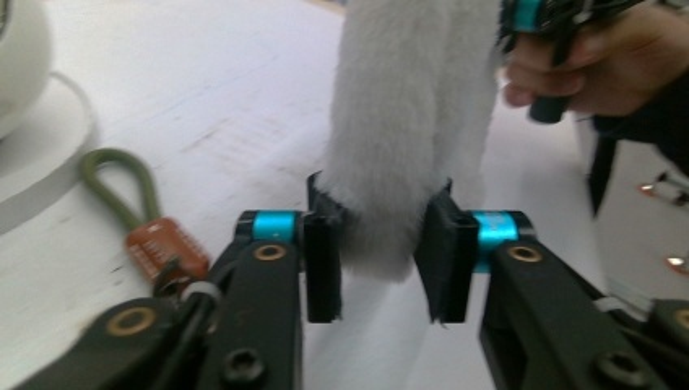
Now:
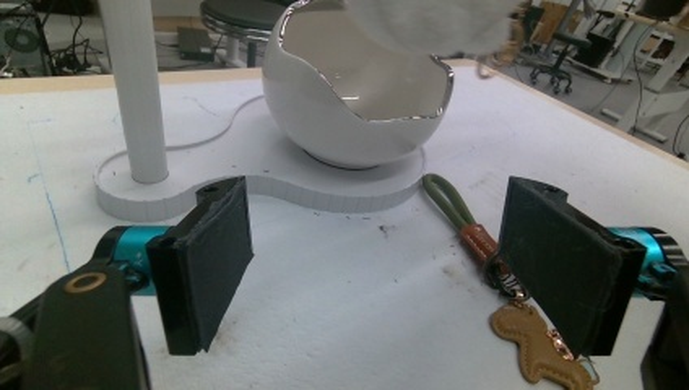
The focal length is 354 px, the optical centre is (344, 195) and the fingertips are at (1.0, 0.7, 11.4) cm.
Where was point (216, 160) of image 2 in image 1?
out of view
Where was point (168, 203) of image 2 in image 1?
out of view
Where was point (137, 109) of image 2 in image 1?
out of view
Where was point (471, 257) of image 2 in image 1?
[145, 279]
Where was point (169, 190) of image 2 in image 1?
out of view
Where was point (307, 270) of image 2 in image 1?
out of view
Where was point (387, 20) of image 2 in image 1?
out of view
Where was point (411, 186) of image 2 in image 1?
[46, 180]
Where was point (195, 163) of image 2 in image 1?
out of view
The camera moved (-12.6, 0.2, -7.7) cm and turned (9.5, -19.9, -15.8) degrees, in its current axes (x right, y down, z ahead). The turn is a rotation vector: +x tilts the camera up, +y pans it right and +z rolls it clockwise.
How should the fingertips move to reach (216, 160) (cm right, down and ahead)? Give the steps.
Match in image 1: out of view, so can't triangulate
Estimated depth ~ 24.5 cm
Right of the camera = (x - centre x) * depth / focal length = (216 - 344) * 24.5 / 354 = -8.9 cm
Down from the camera = (y - centre y) * depth / focal length = (160 - 195) * 24.5 / 354 = -2.4 cm
Offset = (right, down, depth) - fingertips = (-8.9, -2.4, 24.5) - (1.0, 0.7, 11.4) = (-9.9, -3.1, 13.1) cm
Between the fingers? no
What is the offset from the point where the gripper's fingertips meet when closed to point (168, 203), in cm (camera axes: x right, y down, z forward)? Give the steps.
Match in image 1: out of view, so can't triangulate
Estimated depth ~ 20.7 cm
Right of the camera = (x - centre x) * depth / focal length = (168 - 344) * 20.7 / 354 = -10.3 cm
Down from the camera = (y - centre y) * depth / focal length = (203 - 195) * 20.7 / 354 = 0.5 cm
Offset = (right, down, depth) - fingertips = (-10.3, 0.5, 20.7) - (1.0, 0.7, 11.4) = (-11.3, -0.2, 9.3) cm
Between the fingers? no
